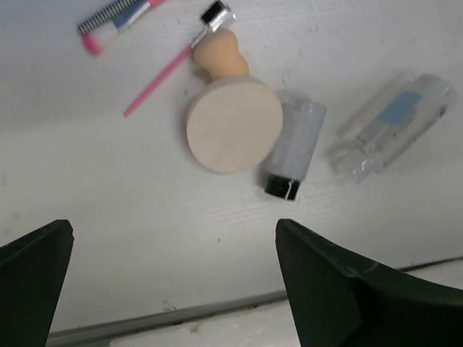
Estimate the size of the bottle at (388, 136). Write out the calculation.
True size ~ 11.7 cm
Edge pixels: (349, 175), (445, 81)
Apparent size = sqrt((445 - 349)**2 + (175 - 81)**2) = 134 px
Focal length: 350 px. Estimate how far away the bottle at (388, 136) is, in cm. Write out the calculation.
Distance from the camera = focal length * true size / apparent size = 350 * 11.7 / 134 = 30.6 cm
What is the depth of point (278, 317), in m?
0.377
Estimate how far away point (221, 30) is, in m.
0.299
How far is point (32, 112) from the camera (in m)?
0.313
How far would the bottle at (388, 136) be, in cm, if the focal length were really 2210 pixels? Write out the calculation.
Distance from the camera = focal length * true size / apparent size = 2210 * 11.7 / 134 = 193.0 cm
